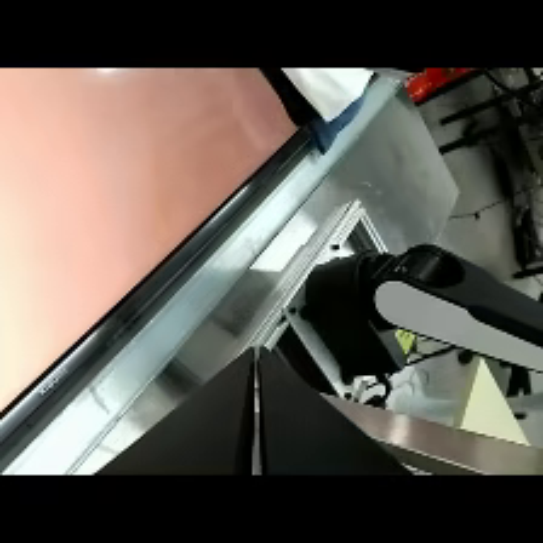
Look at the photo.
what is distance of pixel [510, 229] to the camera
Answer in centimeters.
Maybe 323.8 centimeters.
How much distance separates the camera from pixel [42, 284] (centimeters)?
Close to 46.7 centimeters.
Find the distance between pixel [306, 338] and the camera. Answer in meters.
Depth: 0.652 meters.
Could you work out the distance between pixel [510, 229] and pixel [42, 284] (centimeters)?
Roughly 321.2 centimeters.
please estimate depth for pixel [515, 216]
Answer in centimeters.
Its depth is about 333.3 centimeters.
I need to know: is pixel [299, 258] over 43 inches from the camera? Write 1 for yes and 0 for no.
0
